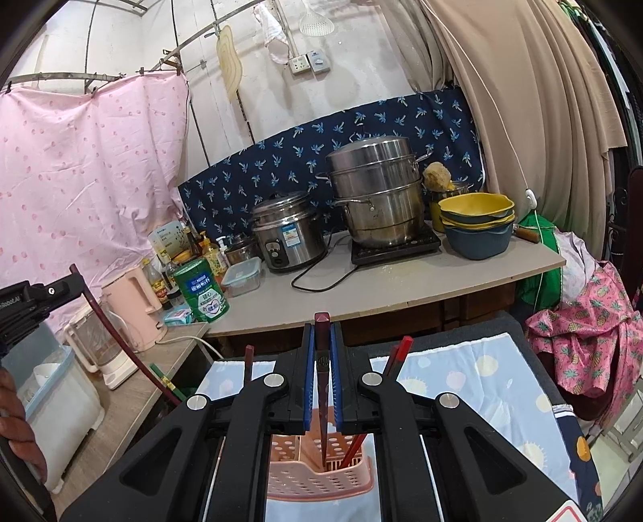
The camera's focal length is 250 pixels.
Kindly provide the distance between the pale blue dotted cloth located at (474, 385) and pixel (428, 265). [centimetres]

Approx. 40.5 centimeters

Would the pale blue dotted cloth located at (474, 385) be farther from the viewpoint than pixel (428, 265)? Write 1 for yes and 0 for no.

0

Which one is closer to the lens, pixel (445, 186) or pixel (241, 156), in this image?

Pixel (445, 186)

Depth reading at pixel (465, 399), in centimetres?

Approx. 29.9 centimeters

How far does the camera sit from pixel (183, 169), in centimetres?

Approx. 113.1 centimeters

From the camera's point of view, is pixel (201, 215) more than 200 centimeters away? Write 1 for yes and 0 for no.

0

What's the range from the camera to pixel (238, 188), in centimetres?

Approx. 108.6 centimeters

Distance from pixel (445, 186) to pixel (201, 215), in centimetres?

Approx. 114.5 centimeters

